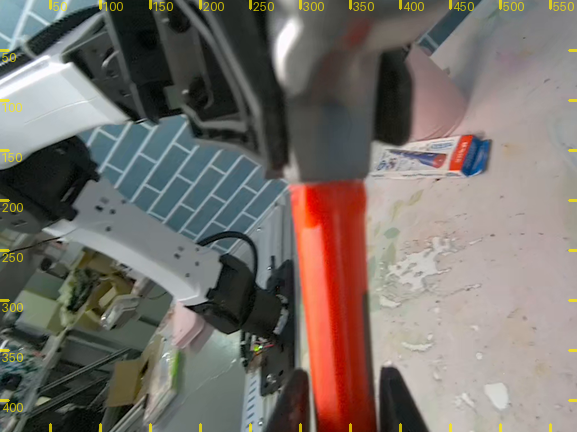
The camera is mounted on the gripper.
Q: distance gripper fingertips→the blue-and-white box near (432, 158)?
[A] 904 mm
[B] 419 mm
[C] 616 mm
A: B
